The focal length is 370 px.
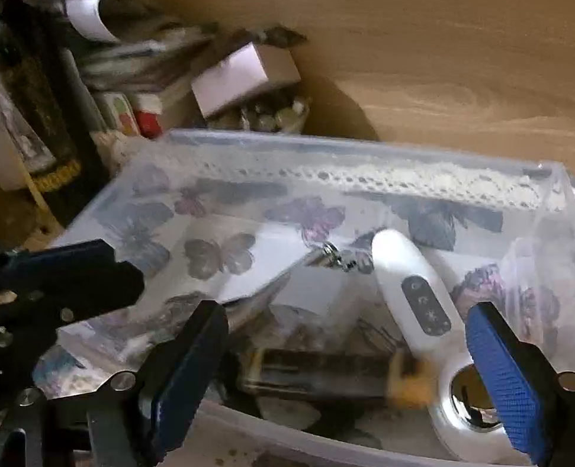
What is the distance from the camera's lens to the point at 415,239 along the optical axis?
23.1 centimetres

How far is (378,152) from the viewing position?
0.633 ft

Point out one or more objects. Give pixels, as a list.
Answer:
- clear bin (260,169)

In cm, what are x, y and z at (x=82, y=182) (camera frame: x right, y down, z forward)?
(-18.9, -4.3, 29.3)

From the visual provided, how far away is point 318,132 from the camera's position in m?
0.361

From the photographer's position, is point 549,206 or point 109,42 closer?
point 549,206

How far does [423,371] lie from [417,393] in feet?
0.034

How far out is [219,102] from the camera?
0.948 ft

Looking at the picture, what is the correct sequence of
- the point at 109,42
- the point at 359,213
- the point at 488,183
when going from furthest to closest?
the point at 109,42
the point at 359,213
the point at 488,183

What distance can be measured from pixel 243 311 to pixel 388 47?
243mm

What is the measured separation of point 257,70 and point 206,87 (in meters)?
0.050

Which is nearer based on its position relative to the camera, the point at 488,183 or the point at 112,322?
the point at 488,183

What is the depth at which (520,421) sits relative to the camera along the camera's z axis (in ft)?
0.204

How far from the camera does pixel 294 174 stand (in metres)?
0.240

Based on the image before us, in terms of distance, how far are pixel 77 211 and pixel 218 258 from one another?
0.536 feet

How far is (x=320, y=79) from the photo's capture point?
0.323 m

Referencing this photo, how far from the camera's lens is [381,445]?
0.145 m

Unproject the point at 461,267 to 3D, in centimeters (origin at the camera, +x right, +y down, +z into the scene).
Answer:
(10.8, 2.2, 21.1)
